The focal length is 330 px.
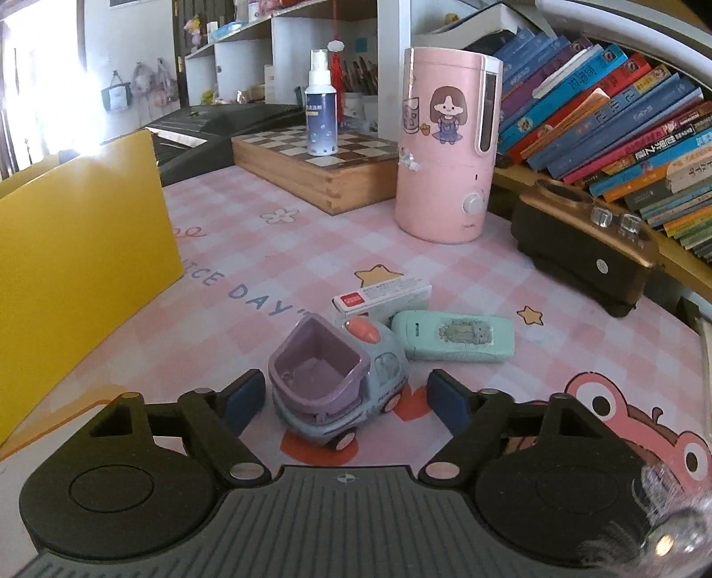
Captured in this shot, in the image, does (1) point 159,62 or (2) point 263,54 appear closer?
(2) point 263,54

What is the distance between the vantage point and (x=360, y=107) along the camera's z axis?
59.6 cm

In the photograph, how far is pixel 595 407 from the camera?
139 mm

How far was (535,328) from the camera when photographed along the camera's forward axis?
19.0 cm

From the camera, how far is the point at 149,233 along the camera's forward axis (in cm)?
20.0

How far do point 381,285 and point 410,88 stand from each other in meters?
0.164

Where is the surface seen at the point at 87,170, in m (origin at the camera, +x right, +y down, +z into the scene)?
(-0.151, -0.073, 0.141)

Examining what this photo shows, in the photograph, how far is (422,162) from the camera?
9.49 inches

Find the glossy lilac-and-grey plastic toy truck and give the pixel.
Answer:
(338, 386)

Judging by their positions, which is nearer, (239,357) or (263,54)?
(239,357)

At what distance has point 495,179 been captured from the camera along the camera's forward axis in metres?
0.329

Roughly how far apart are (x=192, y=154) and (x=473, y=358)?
0.513m

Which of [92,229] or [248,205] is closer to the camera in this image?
[92,229]

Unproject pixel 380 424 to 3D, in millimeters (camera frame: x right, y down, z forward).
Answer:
(16, 60, 145)

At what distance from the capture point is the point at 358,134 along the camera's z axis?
0.423 m

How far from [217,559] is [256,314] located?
7.05 inches

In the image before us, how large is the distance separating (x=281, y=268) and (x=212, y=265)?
59 mm

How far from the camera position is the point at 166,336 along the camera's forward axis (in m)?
0.190
